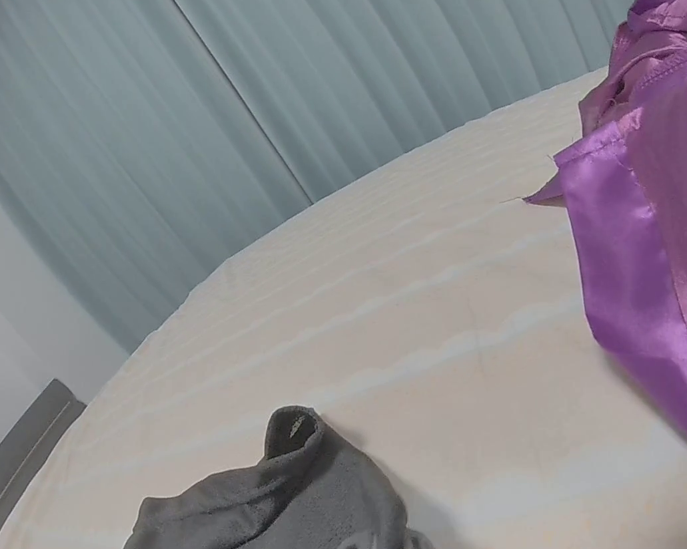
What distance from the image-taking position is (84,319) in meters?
1.901

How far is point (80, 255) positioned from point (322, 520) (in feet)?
7.338

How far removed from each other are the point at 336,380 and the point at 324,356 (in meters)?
0.033

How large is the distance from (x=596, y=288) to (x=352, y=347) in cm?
14.1

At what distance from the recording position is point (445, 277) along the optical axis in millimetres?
216

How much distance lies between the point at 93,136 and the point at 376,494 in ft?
6.425

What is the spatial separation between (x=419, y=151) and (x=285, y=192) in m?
0.710

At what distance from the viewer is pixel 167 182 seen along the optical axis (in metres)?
1.517

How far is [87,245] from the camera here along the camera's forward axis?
1717 millimetres

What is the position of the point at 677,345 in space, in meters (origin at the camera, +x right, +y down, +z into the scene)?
(0.081, 0.013, 0.061)

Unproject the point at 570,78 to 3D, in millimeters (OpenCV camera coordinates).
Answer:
(794, -763, 1067)

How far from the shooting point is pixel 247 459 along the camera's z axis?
0.168 m

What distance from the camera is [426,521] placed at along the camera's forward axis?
0.284 ft

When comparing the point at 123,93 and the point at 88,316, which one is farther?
the point at 88,316

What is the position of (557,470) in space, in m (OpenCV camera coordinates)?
(0.062, 0.054, 0.077)

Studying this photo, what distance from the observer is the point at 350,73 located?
4.015 feet

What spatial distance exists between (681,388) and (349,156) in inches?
54.39

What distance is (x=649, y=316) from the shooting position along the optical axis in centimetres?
7.3

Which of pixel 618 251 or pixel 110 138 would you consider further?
pixel 110 138

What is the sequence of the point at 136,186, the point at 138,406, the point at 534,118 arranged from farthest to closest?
1. the point at 136,186
2. the point at 534,118
3. the point at 138,406

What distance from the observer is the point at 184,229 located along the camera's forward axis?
160.7 centimetres

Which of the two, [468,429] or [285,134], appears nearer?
[468,429]

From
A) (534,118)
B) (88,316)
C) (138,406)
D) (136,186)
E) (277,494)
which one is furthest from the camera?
(88,316)
